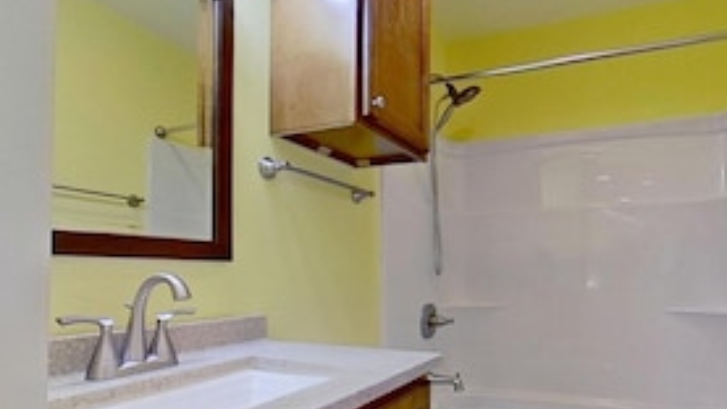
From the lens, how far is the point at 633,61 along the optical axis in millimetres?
2504

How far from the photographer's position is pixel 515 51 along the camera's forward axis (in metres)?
2.83

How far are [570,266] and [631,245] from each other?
0.31 meters

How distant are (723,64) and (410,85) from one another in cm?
164

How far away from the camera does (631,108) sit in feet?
8.19

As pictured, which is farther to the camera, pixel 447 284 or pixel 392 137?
pixel 447 284

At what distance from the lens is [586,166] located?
8.40 feet

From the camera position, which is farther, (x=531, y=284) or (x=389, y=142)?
(x=531, y=284)

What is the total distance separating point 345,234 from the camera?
1.91 m

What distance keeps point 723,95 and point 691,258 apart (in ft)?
2.48

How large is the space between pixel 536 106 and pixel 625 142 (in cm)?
51

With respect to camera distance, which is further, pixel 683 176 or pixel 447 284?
pixel 447 284

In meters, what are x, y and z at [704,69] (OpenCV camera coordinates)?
(1.60, -0.62, 2.32)

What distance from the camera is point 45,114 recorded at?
386mm

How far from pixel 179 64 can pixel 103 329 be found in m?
0.64

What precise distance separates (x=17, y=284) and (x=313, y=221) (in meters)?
1.39

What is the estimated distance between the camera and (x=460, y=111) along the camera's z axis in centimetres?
295

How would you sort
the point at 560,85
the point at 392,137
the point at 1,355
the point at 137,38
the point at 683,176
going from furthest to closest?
1. the point at 560,85
2. the point at 683,176
3. the point at 392,137
4. the point at 137,38
5. the point at 1,355

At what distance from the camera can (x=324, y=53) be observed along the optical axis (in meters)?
1.50

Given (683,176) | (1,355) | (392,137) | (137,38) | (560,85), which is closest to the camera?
(1,355)

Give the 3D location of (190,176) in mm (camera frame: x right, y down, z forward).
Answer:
(-375, -51, 1370)

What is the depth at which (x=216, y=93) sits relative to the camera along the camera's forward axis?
1438mm

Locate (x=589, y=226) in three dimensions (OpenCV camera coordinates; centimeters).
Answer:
(115, 12, 251)
